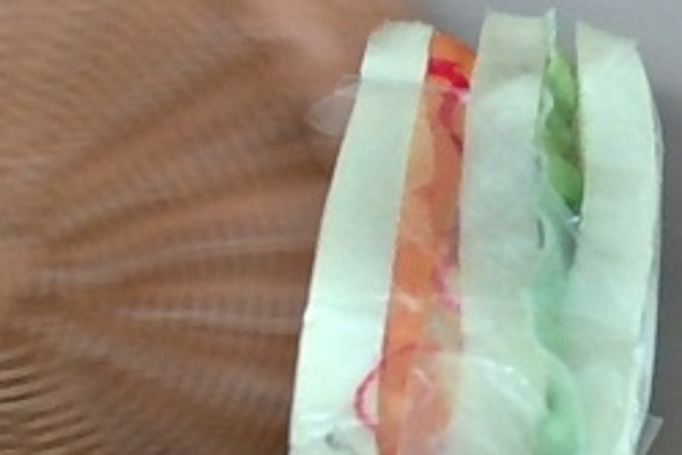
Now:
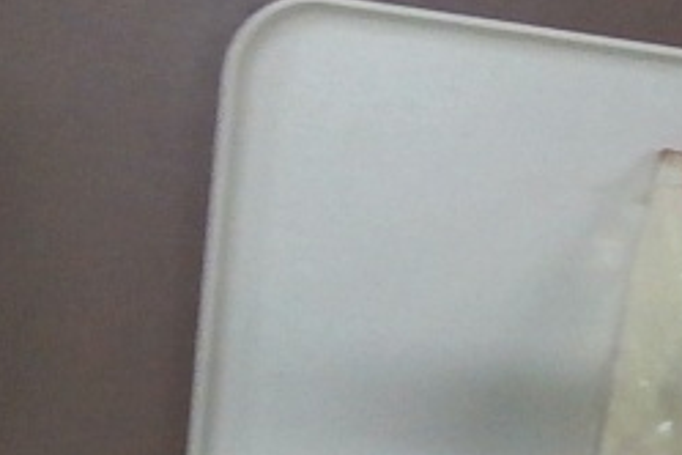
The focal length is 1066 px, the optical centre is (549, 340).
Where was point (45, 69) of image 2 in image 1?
out of view
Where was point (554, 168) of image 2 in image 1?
out of view
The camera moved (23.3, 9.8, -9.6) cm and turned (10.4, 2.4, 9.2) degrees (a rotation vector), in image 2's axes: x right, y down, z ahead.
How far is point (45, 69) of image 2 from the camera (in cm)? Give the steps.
In image 1: out of view, so can't triangulate
Estimated depth ~ 40.2 cm
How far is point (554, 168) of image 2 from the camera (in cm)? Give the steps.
In image 1: out of view, so can't triangulate
Estimated depth ~ 41.5 cm
